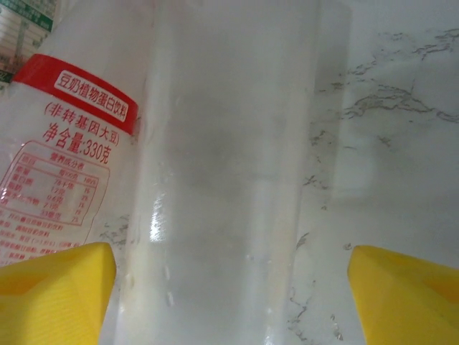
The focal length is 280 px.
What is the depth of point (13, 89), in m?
0.094
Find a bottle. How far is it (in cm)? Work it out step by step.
Pixel: (212, 235)
Opposite edges: (139, 163), (300, 181)
Size in the image = sqrt((300 - 139)^2 + (181 - 163)^2) = 162 px
True size ≈ 8.1 cm
Distance = focal length * true size / size in the image = 280 * 8.1 / 162 = 14.0 cm
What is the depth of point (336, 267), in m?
0.137
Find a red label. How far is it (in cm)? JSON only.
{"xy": [58, 78], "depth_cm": 9.6}
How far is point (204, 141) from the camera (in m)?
0.140
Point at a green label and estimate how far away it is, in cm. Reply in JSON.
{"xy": [27, 12], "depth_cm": 10.3}
